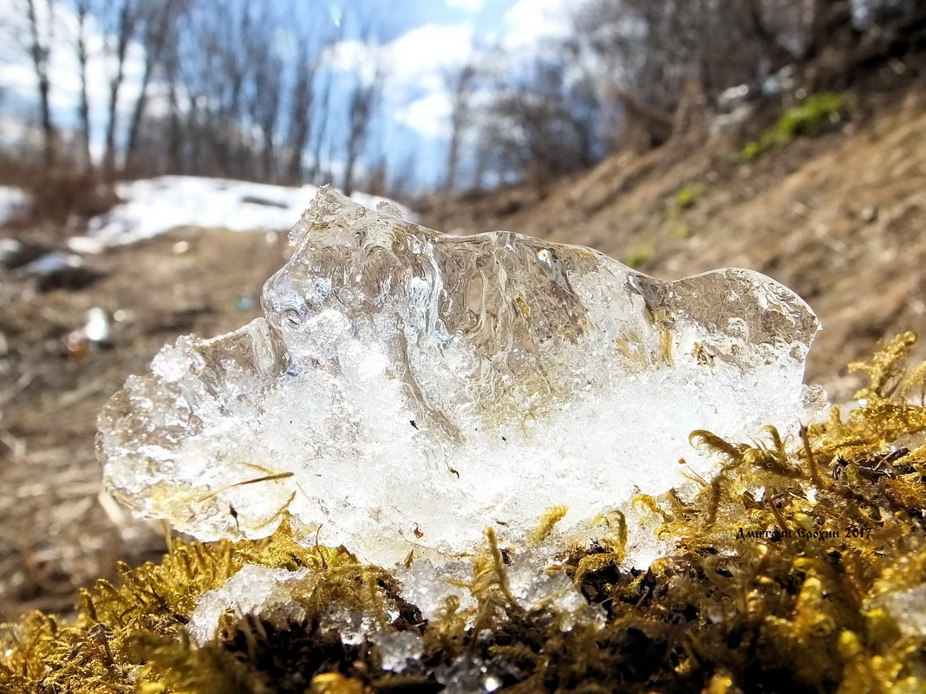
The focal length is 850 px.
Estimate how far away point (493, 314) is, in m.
0.15
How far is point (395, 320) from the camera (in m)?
0.15
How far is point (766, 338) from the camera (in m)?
0.15
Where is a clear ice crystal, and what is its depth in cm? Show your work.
Location: (448, 390)
Opposite edges: (98, 439), (809, 340)
Span in pixels = sqrt((809 - 98)^2 + (439 - 340)^2) = 718 px
Physical span: about 12.5 cm
Distance = focal length * physical span / span in pixels = 850 * 12.5 / 718 = 14.8 cm
